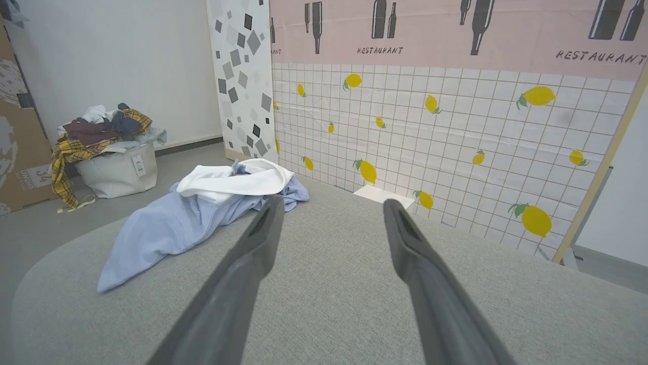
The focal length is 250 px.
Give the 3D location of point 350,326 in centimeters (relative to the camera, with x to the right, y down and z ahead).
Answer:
(2.7, 14.6, 24.9)

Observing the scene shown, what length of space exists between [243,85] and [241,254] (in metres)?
1.467

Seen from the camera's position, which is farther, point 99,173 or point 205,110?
point 205,110

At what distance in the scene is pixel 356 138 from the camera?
3.456 feet

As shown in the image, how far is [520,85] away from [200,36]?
6.293 ft

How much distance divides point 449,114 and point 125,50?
1.828 m

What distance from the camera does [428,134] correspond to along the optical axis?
2.846 feet

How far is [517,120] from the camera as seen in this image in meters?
0.699

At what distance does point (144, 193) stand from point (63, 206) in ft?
1.213

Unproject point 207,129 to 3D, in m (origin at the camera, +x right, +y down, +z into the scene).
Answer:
(-0.935, -0.421, 2.007)

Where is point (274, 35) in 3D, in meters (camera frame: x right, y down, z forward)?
(-0.224, -0.667, 1.131)

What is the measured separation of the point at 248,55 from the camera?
127.4 centimetres

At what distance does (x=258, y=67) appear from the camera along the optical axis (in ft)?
4.141

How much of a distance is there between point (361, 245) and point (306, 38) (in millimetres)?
973

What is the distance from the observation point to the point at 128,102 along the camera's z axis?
156.2 cm

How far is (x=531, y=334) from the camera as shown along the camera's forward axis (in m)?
0.239

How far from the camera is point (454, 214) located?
2.935 feet

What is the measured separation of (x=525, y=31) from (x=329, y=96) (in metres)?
0.667

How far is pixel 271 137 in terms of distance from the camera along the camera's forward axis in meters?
1.383

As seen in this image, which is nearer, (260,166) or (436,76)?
(260,166)

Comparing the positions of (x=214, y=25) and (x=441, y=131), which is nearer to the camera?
(x=441, y=131)

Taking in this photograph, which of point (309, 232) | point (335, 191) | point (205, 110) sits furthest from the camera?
point (205, 110)

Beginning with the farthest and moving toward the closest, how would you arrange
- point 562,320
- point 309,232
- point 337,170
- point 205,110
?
1. point 205,110
2. point 337,170
3. point 309,232
4. point 562,320
